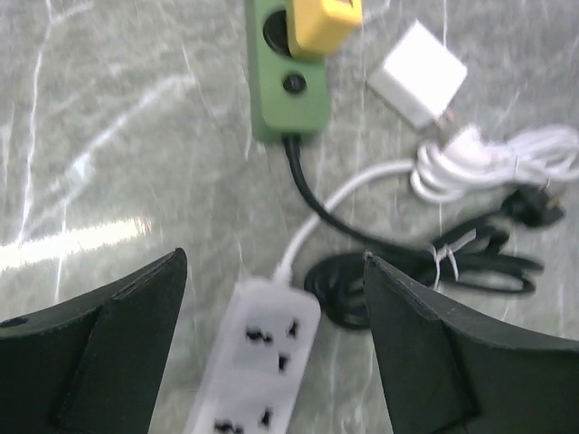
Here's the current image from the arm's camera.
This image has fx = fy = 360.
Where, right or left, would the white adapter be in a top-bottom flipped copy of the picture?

Right

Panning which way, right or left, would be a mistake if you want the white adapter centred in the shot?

Left

